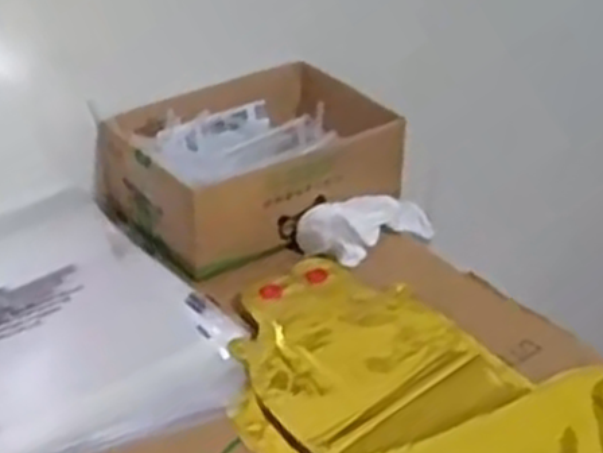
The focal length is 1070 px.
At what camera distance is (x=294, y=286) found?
2.249 feet

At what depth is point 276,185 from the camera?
72.2cm

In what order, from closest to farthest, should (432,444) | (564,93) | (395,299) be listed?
1. (432,444)
2. (395,299)
3. (564,93)

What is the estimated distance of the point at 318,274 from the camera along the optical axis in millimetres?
716

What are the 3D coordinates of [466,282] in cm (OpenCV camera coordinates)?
(10.8, 3.7, 72.4)

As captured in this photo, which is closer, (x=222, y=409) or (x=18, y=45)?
(x=222, y=409)

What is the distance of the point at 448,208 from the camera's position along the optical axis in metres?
1.411

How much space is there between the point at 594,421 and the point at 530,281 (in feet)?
2.756

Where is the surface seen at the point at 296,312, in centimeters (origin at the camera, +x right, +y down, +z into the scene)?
(-0.3, 5.3, 67.3)

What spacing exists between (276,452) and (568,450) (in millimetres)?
157

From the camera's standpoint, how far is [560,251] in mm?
1424

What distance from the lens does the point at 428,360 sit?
645 mm

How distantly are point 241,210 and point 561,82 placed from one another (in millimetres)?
750

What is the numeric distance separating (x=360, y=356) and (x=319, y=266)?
0.090m

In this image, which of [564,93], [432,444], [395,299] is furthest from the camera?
[564,93]

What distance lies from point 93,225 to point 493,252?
2.559 ft

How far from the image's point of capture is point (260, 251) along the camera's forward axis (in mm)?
738

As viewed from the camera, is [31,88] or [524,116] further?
[524,116]

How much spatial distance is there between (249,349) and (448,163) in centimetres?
77.8

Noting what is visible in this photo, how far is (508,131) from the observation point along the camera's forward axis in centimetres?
136.0

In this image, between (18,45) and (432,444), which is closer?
(432,444)

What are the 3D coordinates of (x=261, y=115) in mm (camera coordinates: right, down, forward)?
(-31, -86, 831)

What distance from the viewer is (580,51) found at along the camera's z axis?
1.330m
